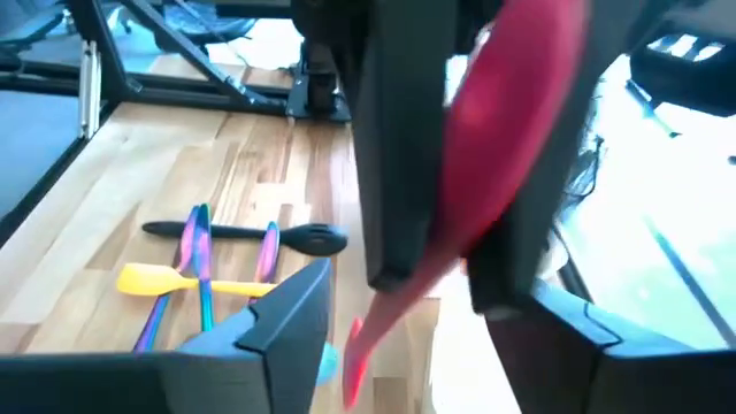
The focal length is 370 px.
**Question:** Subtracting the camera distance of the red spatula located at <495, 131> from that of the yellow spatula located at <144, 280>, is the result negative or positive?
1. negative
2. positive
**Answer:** 2

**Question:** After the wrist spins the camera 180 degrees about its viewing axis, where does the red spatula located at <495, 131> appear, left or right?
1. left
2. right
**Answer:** 1

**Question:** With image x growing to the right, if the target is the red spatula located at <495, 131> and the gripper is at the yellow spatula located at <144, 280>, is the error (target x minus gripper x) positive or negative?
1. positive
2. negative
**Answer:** 1

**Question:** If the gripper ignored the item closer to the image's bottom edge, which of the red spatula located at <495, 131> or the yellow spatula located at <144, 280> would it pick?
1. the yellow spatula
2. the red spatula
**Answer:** 2

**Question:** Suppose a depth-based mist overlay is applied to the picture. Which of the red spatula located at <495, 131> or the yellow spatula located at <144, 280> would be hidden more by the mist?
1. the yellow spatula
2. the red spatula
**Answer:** 1

